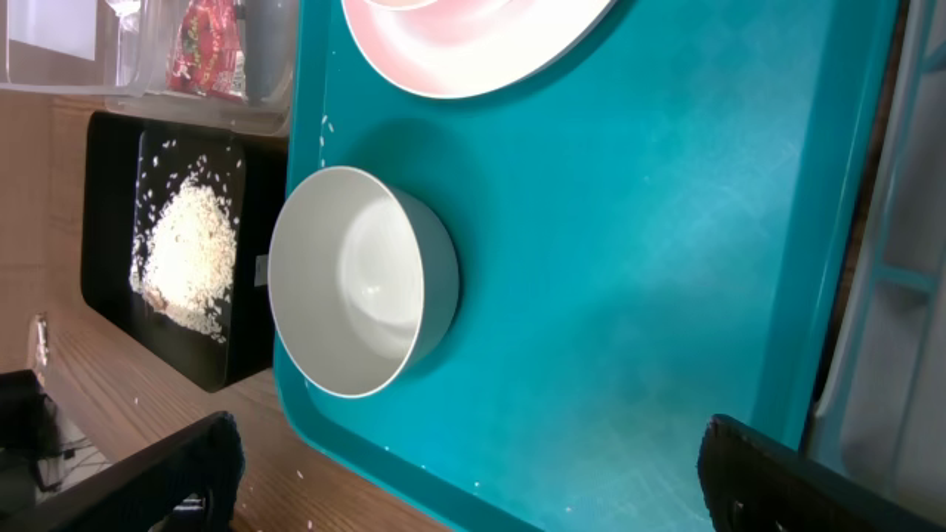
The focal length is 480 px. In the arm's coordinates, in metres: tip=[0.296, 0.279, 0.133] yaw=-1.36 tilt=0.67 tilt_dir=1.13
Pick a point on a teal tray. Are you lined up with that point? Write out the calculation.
Teal tray: pixel (636, 183)
Spot straight below the gripper: (638, 333)
Gap right in the picture ≈ -0.002 m
Gap up in the picture ≈ 0.066 m
Picture right, in the arm's axes = (cos(yaw), sin(yaw)) = (cos(-1.36), sin(-1.36)) = (0.209, -0.978)
Picture up, in the arm's axes = (-sin(yaw), cos(yaw)) = (0.978, 0.209)
Move = gap right × picture right + gap up × picture up = -0.002 × (0.209, -0.978) + 0.066 × (0.978, 0.209) = (0.064, 0.016) m
New position = tip + move = (0.296, 0.279) + (0.064, 0.016) = (0.360, 0.295) m
Distance to move = √(0.064² + 0.016²) = 0.066 m
Lined up (within 0.02 m)? 0.066 ≥ 0.02, so no
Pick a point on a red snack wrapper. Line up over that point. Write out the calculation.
Red snack wrapper: pixel (204, 68)
Spot straight below the gripper: (638, 333)
Gap right in the picture ≈ -0.313 m
Gap up in the picture ≈ 0.169 m
Picture right, in the arm's axes = (cos(yaw), sin(yaw)) = (cos(-1.36), sin(-1.36)) = (0.209, -0.978)
Picture up, in the arm's axes = (-sin(yaw), cos(yaw)) = (0.978, 0.209)
Move = gap right × picture right + gap up × picture up = -0.313 × (0.209, -0.978) + 0.169 × (0.978, 0.209) = (0.100, 0.341) m
New position = tip + move = (0.296, 0.279) + (0.100, 0.341) = (0.396, 0.620) m
Distance to move = √(0.100² + 0.341²) = 0.355 m
Lined up to begin with (within 0.02 m)? 0.355 ≥ 0.02, so no
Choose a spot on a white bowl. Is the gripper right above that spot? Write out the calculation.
White bowl: pixel (362, 257)
Spot straight below the gripper: (638, 333)
Gap right in the picture ≈ -0.167 m
Gap up in the picture ≈ 0.029 m
Picture right, in the arm's axes = (cos(yaw), sin(yaw)) = (cos(-1.36), sin(-1.36)) = (0.209, -0.978)
Picture up, in the arm's axes = (-sin(yaw), cos(yaw)) = (0.978, 0.209)
Move = gap right × picture right + gap up × picture up = -0.167 × (0.209, -0.978) + 0.029 × (0.978, 0.209) = (-0.007, 0.169) m
New position = tip + move = (0.296, 0.279) + (-0.007, 0.169) = (0.289, 0.448) m
Distance to move = √((-0.007)² + 0.169²) = 0.169 m
Lined up (within 0.02 m)? 0.169 ≥ 0.02, so no
